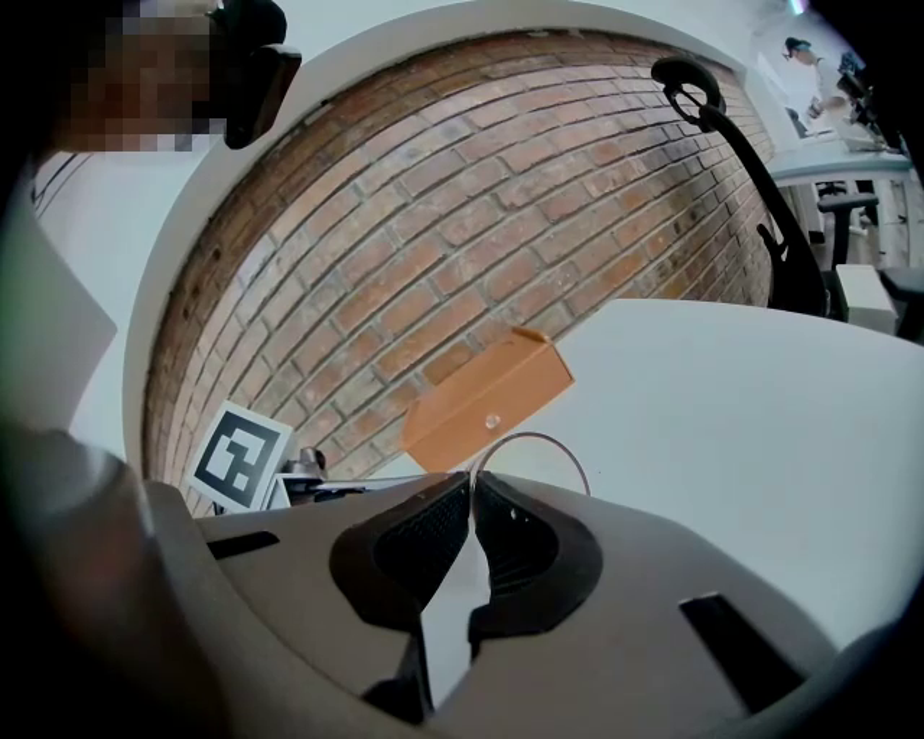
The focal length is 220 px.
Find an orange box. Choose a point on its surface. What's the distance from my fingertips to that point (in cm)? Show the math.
Where the fingertips would meet: at (455, 469), depth ≈ 10.7 cm
Orange box: at (472, 409), depth ≈ 27.3 cm
Forward = object depth − fingertip depth = 27.3 − 10.7 = 16.6 cm
Right of the fingertips ≈ 1.1 cm
Down from the fingertips ≈ 0.0 cm
Distance = √(forward² + right² + down²) = √(16.6² + 1.1² + 0.0²) = 16.6 cm
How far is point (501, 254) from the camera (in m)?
0.361
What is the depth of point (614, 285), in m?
0.394
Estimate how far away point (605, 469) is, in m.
0.158
